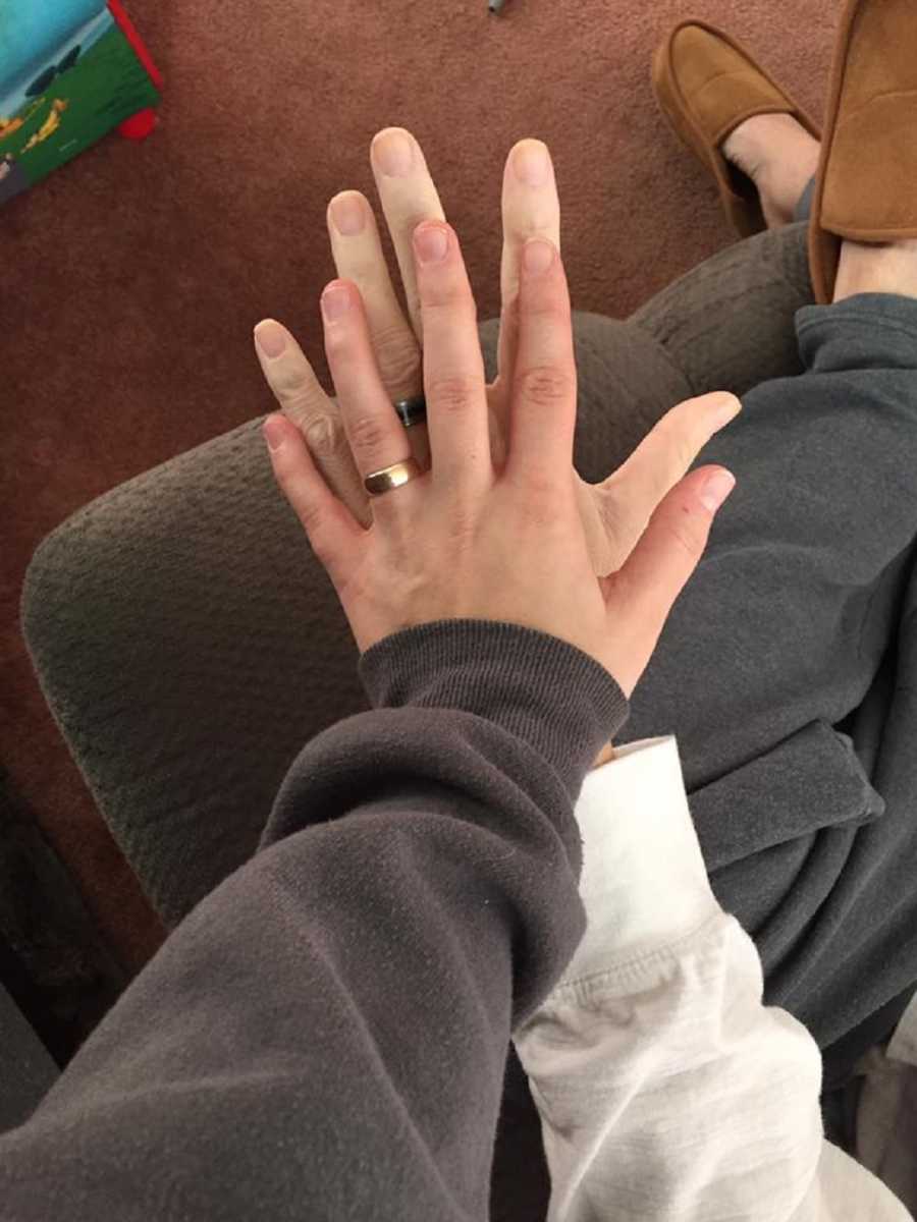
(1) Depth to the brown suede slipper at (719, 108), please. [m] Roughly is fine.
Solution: Around 1.09 m.
